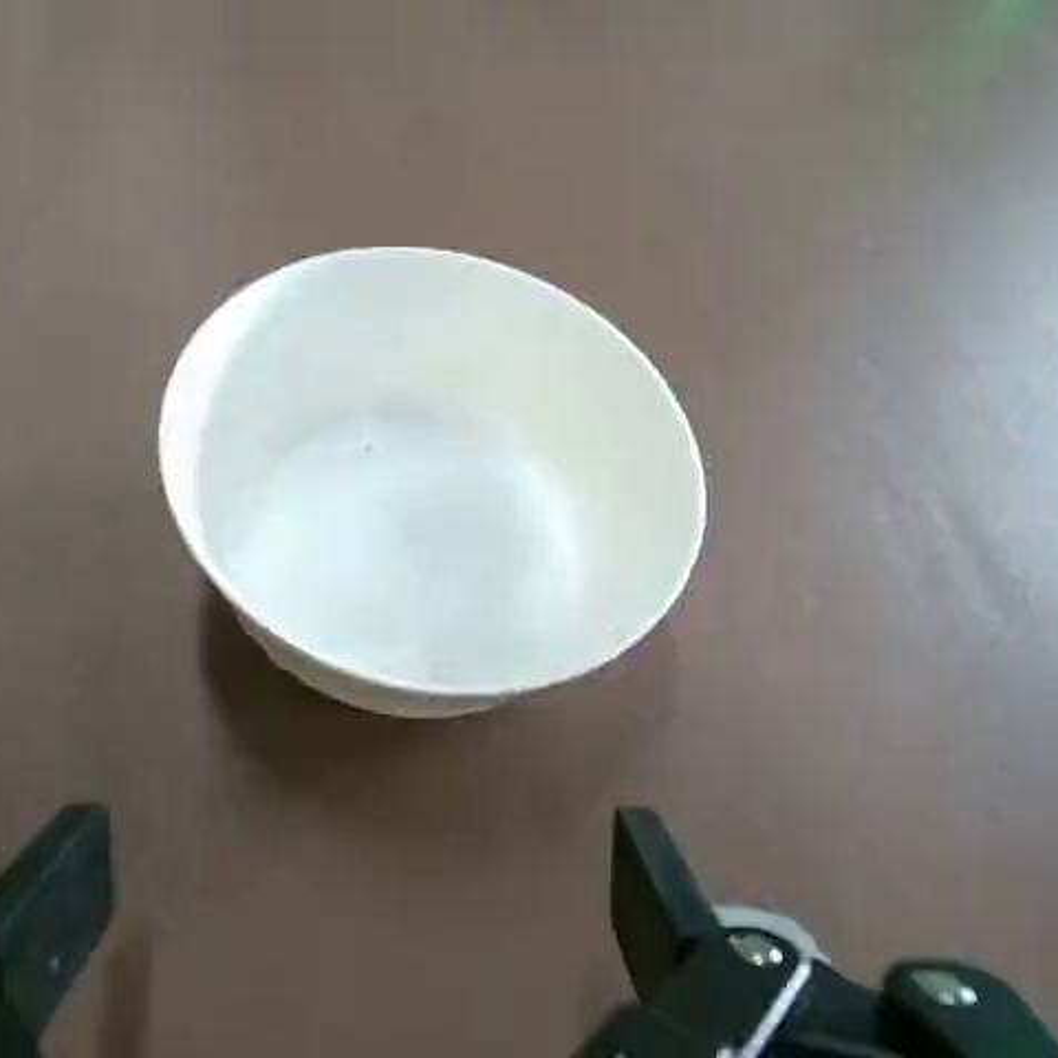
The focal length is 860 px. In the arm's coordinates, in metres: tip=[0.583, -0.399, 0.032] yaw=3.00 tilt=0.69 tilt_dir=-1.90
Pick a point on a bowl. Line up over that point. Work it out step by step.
Bowl: pixel (433, 474)
Going straight down, the gripper lands at: (351, 855)
Gap right in the picture: about 0.017 m
Gap up in the picture: about 0.099 m
Picture right, in the arm's axes = (cos(yaw), sin(yaw)) = (cos(3.00), sin(3.00)) = (-0.990, 0.141)
Picture up, in the arm's axes = (-sin(yaw), cos(yaw)) = (-0.141, -0.990)
Move = gap right * picture right + gap up * picture up = 0.017 * (-0.990, 0.141) + 0.099 * (-0.141, -0.990) = (-0.031, -0.096) m
Target = tip + move = (0.583, -0.399) + (-0.031, -0.096) = (0.552, -0.495) m
Length of the move = sqrt((-0.031)^2 + (-0.096)^2) = 0.101 m
Already lined up (within 0.02 m)? 0.101 >= 0.02, so no
